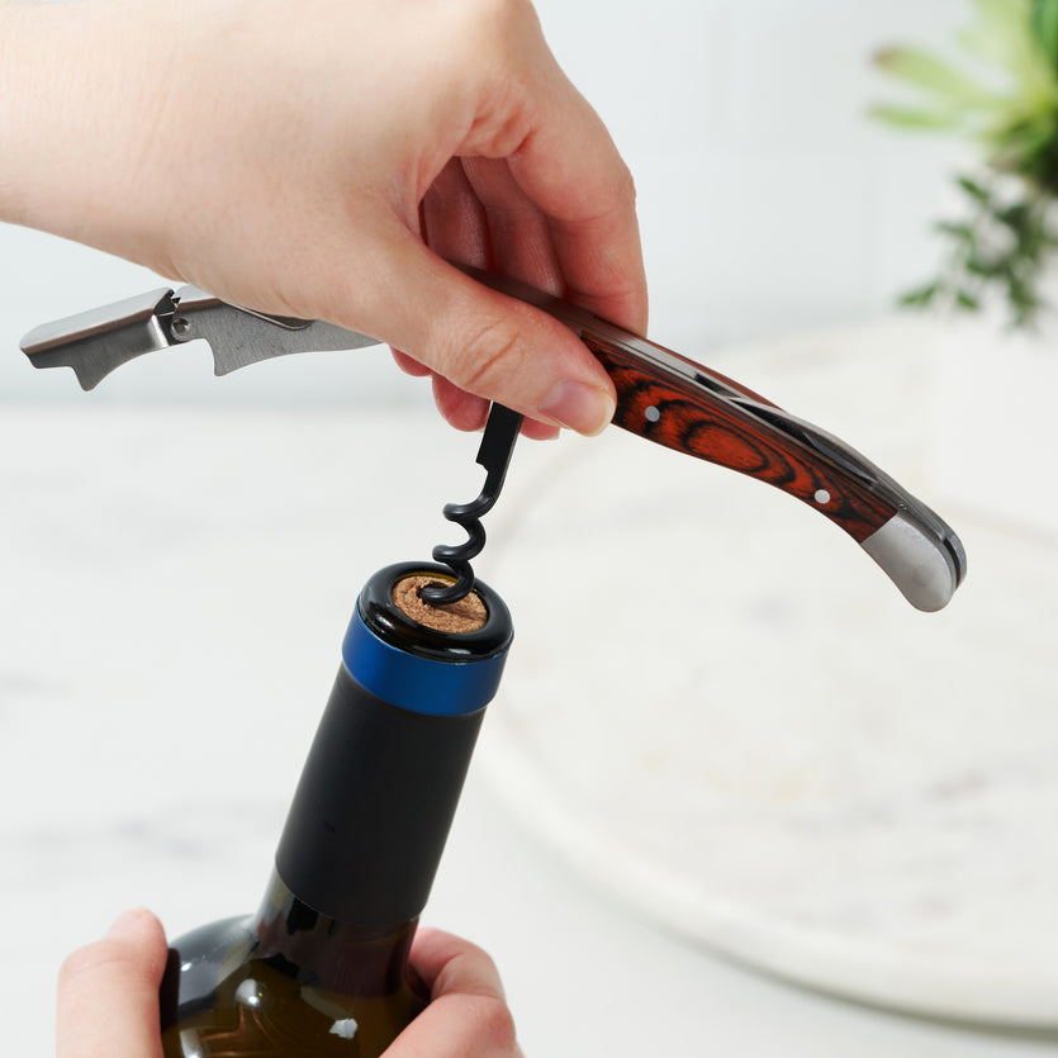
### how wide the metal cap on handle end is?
13 millimeters

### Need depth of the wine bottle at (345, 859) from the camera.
463 millimeters

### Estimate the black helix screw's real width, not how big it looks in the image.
8 millimeters

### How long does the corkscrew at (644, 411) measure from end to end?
177 millimeters

